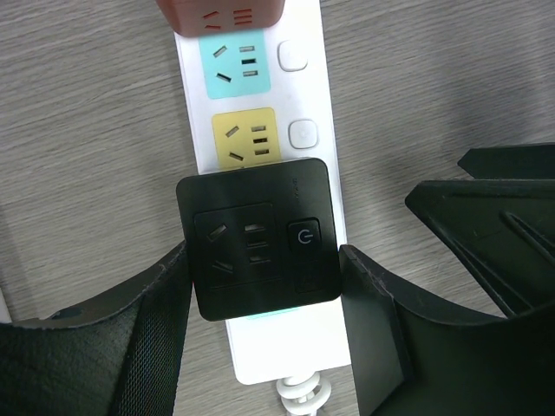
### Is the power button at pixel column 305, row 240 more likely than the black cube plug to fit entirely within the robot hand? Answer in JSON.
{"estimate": "yes"}

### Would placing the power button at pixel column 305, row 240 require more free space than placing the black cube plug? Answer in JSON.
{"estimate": "no"}

